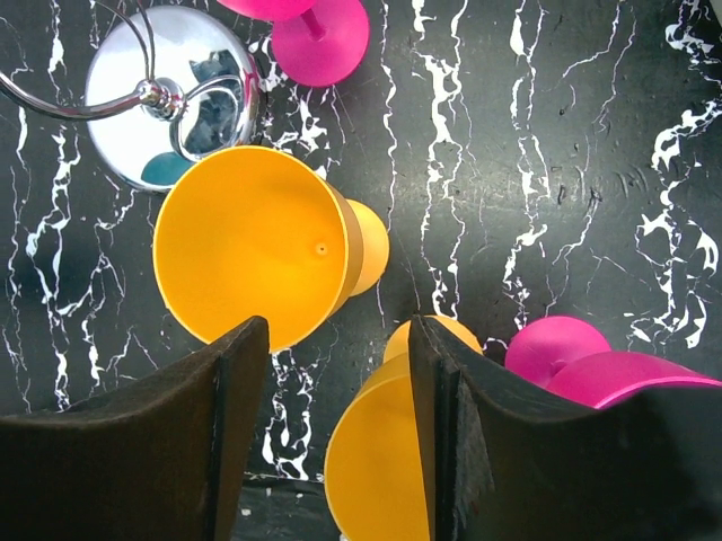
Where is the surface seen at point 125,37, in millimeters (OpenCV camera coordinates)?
(-178, -178, 330)

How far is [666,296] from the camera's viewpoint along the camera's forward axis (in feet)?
0.98

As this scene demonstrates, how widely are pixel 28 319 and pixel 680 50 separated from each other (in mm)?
547

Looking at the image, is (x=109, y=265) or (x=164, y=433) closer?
(x=164, y=433)

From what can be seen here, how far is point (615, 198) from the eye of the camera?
30.0 centimetres

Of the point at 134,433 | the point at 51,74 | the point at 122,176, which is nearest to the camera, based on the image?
the point at 134,433

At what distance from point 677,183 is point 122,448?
0.35m

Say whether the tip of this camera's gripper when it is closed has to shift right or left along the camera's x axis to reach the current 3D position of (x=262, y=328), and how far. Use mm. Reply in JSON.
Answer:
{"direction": "left", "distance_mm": 22}

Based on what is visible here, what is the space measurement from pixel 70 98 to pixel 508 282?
383 millimetres

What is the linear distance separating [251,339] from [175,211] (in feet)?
0.29

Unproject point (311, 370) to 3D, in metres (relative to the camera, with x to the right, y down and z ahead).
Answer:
(-0.039, 0.074, 0.346)

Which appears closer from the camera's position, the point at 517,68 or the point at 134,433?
the point at 134,433

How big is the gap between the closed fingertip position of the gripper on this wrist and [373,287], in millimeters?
185

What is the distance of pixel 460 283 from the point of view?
0.32m

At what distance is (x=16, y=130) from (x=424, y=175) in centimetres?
35.1

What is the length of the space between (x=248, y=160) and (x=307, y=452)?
0.25 meters

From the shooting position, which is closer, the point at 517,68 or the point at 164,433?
the point at 164,433

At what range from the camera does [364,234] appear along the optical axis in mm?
322

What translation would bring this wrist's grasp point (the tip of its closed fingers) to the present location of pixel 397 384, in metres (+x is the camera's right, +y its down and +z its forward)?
(0.022, 0.026, 0.021)

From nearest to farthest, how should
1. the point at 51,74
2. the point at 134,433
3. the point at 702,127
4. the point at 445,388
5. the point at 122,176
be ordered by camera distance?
the point at 134,433 < the point at 445,388 < the point at 702,127 < the point at 122,176 < the point at 51,74

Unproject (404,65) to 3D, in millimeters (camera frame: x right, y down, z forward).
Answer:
(31, -151, 318)

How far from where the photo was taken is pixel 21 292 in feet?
1.27

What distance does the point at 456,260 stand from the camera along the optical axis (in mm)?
321

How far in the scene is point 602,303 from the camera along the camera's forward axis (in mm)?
306

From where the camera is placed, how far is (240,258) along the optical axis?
0.719 ft

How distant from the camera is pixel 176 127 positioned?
1.081 ft

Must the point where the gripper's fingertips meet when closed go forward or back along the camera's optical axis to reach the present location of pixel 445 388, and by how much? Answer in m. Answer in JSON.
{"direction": "back", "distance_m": 0.062}
